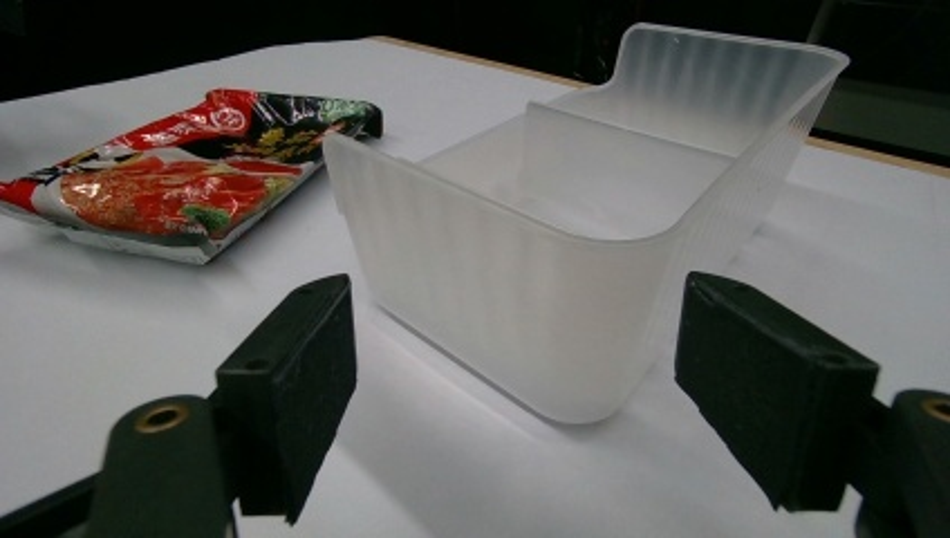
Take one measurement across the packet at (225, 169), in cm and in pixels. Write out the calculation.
Physical span ≈ 21.0 cm
Edge pixels: (67, 238), (373, 105)
Span in pixels = √((373 − 67)² + (238 − 105)²) = 334 px
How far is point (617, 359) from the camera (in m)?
0.15
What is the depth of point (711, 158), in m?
0.23
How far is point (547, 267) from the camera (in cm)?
12.9
